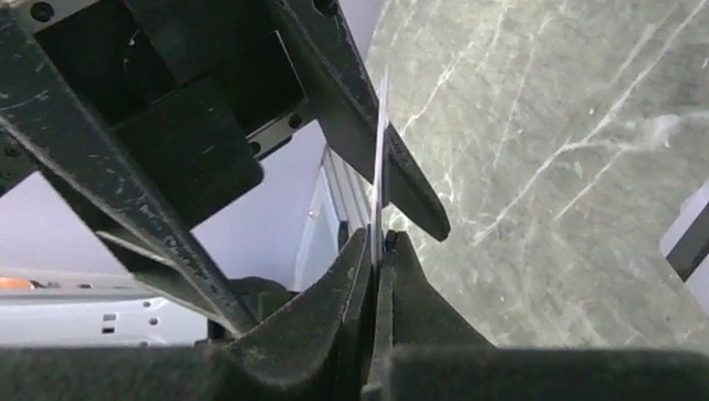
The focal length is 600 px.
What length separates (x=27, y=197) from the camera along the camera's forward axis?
74.6 cm

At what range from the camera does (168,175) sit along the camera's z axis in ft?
0.69

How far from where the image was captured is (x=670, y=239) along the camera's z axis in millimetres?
223

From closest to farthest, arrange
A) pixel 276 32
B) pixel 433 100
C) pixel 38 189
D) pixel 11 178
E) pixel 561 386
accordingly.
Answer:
1. pixel 561 386
2. pixel 276 32
3. pixel 11 178
4. pixel 433 100
5. pixel 38 189

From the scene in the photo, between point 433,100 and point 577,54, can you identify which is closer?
point 577,54

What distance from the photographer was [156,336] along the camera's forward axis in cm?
44.8

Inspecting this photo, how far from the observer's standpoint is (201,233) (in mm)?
811

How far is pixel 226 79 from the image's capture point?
0.693 ft

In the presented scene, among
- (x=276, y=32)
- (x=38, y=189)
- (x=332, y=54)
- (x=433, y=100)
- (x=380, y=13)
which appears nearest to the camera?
(x=332, y=54)

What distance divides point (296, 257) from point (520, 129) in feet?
1.88

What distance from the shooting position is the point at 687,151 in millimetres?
227

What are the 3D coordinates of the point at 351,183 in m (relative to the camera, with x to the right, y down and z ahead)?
(-0.002, -0.019, 0.652)

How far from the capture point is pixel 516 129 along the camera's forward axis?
0.35m

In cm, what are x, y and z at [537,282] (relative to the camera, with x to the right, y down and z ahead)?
(9.9, 4.4, 32.1)

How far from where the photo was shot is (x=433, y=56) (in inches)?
18.41

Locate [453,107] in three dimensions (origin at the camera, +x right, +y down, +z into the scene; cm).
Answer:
(7.2, -6.7, 42.9)

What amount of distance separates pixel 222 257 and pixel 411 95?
440 mm

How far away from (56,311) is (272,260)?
437mm

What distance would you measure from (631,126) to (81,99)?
0.22m

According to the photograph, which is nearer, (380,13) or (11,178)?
(11,178)

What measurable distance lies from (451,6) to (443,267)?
194mm

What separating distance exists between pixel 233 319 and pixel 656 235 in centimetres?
17.4

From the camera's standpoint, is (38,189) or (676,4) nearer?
(676,4)
